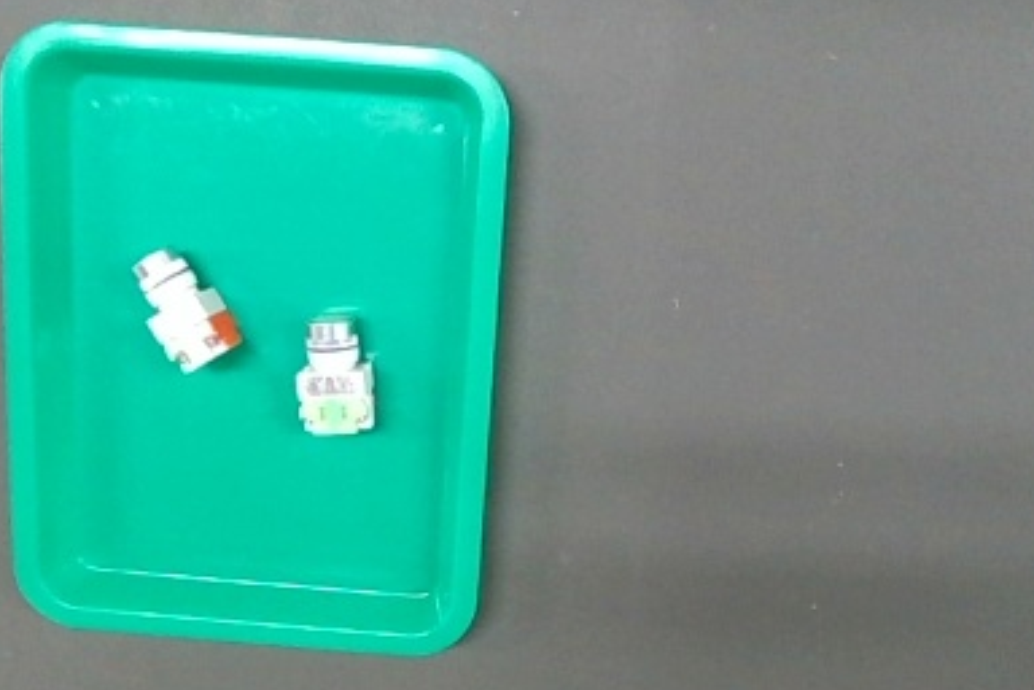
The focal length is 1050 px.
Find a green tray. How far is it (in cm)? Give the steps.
Location: (319, 176)
Edge pixels: (221, 640), (259, 37)
Size in the image = sqrt((259 - 221)^2 + (640 - 37)^2) = 604 px
Actual size ≈ 33.2 cm
Distance = focal length * actual size / size in the image = 1050 * 33.2 / 604 = 57.7 cm
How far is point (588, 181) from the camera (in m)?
0.563
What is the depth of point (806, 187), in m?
0.560
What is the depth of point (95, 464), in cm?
60.4
